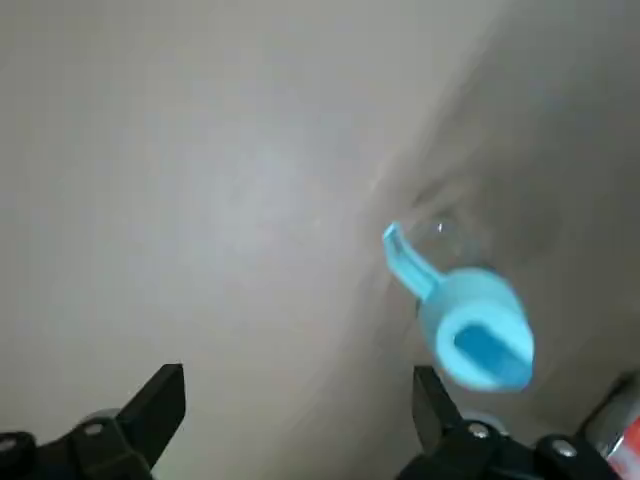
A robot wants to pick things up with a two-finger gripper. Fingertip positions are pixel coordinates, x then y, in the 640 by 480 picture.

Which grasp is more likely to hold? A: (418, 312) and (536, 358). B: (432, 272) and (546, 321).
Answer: A

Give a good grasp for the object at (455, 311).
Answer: [[457, 387], [481, 269]]

